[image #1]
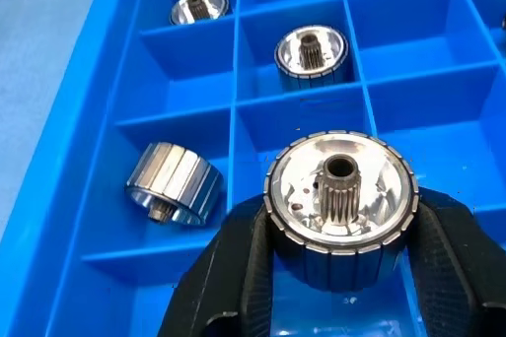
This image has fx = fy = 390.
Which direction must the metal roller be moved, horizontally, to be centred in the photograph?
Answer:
left
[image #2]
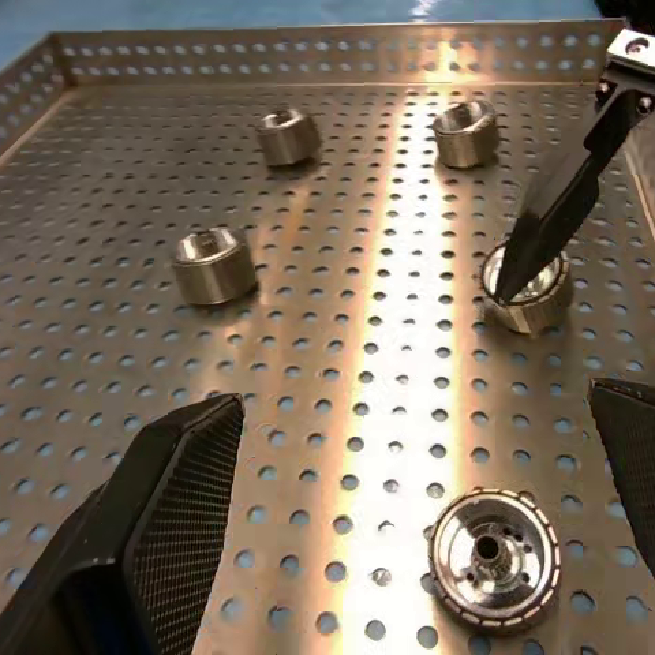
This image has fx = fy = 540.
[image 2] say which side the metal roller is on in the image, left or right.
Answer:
right
